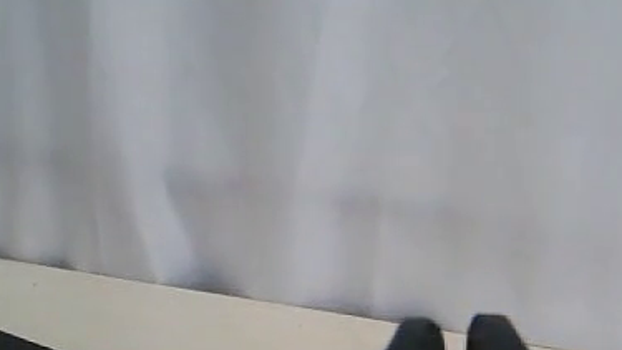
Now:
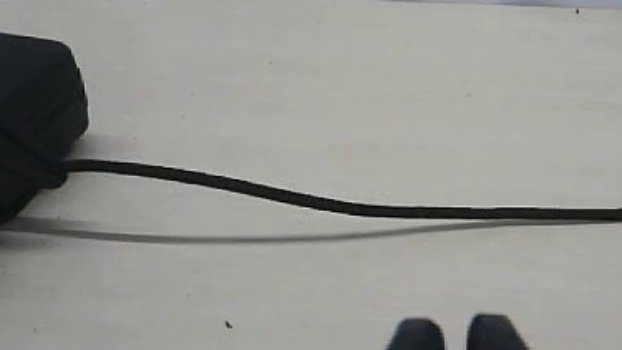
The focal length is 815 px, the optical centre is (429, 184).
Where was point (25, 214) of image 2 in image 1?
out of view
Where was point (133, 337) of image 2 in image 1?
out of view
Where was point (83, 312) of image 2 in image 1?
out of view
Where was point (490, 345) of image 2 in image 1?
on the gripper
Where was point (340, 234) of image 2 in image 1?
out of view
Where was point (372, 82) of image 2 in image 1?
out of view
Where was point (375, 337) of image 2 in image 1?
out of view
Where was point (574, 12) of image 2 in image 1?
out of view
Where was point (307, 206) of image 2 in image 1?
out of view
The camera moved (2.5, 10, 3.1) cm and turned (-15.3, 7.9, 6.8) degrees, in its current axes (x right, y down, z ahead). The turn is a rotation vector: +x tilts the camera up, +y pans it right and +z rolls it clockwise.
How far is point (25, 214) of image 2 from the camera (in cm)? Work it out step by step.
Match in image 1: out of view, so can't triangulate
Estimated depth ≈ 43.8 cm
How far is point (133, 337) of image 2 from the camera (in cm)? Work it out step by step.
Match in image 1: out of view, so can't triangulate
Estimated depth ≈ 36.8 cm
